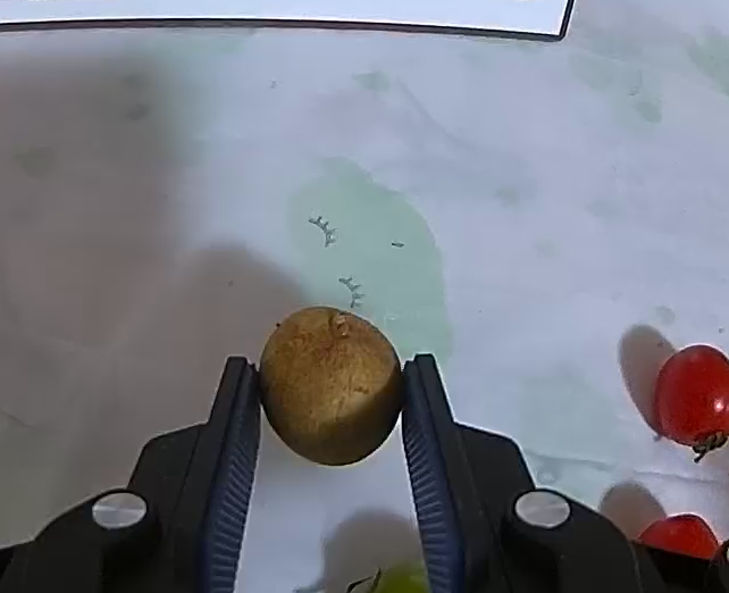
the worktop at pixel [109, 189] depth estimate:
194mm
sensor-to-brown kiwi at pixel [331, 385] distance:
125mm
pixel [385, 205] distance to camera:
214mm
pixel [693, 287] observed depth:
226mm
